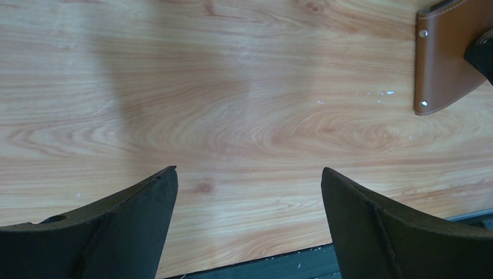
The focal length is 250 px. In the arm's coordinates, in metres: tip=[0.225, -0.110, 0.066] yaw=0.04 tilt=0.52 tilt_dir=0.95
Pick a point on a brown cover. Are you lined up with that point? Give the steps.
Brown cover: at (456, 20)
Where the gripper would land: (223, 129)
Gap right in the image ≈ 0.189 m
Gap up in the image ≈ 0.081 m
Image right, in the arm's axes = (cos(yaw), sin(yaw)) = (cos(0.04), sin(0.04)) = (0.999, 0.040)
Image up, in the arm's axes = (-sin(yaw), cos(yaw)) = (-0.040, 0.999)
Move = gap right × image right + gap up × image up = 0.189 × (0.999, 0.040) + 0.081 × (-0.040, 0.999) = (0.186, 0.088) m
New position = tip + move = (0.225, -0.110) + (0.186, 0.088) = (0.411, -0.022) m
Length of the move = √(0.186² + 0.088²) = 0.206 m
Lined up (within 0.02 m)? 0.206 ≥ 0.02, so no
